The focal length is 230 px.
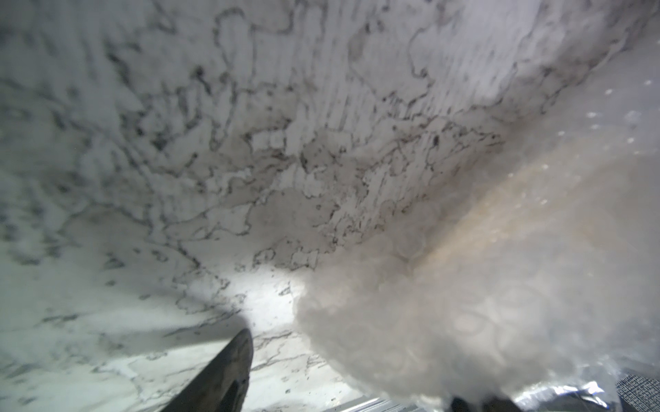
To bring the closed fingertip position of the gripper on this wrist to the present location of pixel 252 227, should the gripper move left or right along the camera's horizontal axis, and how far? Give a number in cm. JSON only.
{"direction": "left", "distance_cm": 2.6}

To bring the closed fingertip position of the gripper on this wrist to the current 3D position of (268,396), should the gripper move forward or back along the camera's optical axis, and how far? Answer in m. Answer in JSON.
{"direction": "forward", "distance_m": 0.037}

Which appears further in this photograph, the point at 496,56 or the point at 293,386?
the point at 293,386

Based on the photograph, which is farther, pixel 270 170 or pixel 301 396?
pixel 301 396

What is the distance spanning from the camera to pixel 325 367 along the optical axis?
13.8cm

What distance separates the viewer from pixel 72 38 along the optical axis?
4.0 cm

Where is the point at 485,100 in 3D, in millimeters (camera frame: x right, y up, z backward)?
(49, 34, -76)

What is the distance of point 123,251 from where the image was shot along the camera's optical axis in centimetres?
6.1

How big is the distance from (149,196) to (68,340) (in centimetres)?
5.4

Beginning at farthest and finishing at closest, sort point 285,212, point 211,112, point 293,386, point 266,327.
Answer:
point 293,386 > point 266,327 > point 285,212 > point 211,112

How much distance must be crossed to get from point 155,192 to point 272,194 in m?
0.03

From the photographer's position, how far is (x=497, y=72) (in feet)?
0.24

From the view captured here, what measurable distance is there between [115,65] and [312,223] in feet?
0.19

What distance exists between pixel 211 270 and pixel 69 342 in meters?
0.04

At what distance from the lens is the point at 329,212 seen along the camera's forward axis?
7.9 cm

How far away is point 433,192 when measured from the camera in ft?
0.30

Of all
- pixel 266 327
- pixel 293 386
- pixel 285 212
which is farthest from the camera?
pixel 293 386

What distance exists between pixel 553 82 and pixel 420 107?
55mm

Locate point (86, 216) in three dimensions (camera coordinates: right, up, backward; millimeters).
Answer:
(-59, -1, -54)

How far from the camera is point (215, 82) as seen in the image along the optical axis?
5.0 cm

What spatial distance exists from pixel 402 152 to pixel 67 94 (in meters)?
0.08

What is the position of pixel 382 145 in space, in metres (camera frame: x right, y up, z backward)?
(0.014, 0.019, -0.072)

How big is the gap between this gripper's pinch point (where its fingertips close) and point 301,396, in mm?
83

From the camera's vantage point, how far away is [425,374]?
73 mm

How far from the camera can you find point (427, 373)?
0.07 metres

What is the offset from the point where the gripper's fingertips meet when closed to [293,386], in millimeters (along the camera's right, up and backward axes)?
(-26, -46, -40)

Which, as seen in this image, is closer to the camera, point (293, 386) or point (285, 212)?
point (285, 212)
